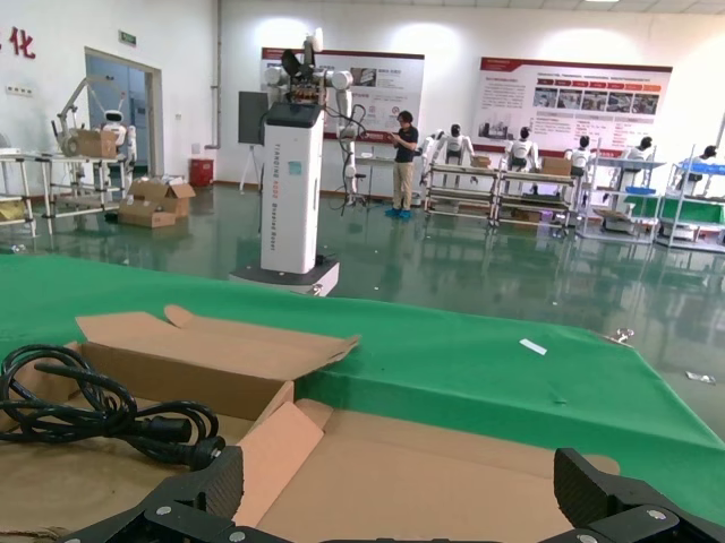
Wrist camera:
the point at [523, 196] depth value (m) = 5.89
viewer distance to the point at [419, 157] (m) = 6.15
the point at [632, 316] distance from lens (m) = 3.18
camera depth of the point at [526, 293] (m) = 3.52
